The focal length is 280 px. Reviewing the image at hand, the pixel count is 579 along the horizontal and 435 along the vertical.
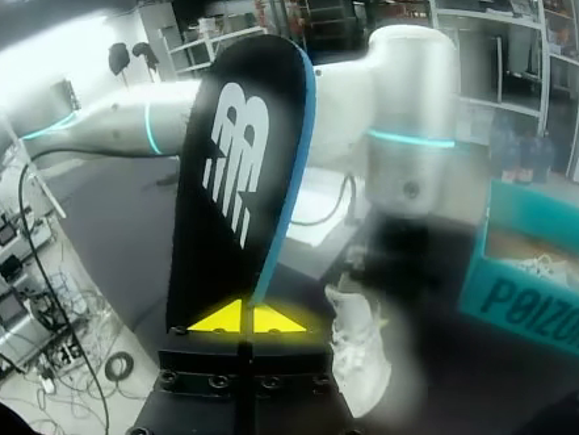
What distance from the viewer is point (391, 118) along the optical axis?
0.235 metres

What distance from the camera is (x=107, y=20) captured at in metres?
2.925

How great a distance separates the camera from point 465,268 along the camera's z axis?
55.1cm

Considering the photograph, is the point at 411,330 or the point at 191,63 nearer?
the point at 411,330

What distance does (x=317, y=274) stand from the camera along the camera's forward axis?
61.3 centimetres

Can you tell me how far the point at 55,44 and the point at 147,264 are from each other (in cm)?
438.1

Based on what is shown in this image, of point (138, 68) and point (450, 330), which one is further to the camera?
point (138, 68)

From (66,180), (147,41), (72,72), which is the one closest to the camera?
(66,180)

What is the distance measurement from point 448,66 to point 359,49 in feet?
16.545

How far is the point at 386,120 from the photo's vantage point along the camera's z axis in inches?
9.42

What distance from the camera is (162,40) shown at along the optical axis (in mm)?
3867

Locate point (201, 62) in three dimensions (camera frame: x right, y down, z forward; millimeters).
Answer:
(-1532, -2812, 4281)

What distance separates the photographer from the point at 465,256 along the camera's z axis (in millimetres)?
578

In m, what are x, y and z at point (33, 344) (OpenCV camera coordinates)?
(-1.625, 0.905, 1.086)

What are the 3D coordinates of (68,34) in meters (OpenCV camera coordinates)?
(-3.274, -2.782, 2.507)

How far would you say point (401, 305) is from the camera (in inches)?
20.57

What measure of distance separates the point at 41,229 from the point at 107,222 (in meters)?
2.585

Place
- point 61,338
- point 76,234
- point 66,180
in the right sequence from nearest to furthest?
point 76,234
point 61,338
point 66,180

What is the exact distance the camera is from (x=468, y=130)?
7.730 feet

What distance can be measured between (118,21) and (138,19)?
0.390m

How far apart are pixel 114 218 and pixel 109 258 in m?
0.268

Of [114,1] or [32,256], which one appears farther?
[114,1]

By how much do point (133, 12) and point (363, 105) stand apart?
5.258 metres
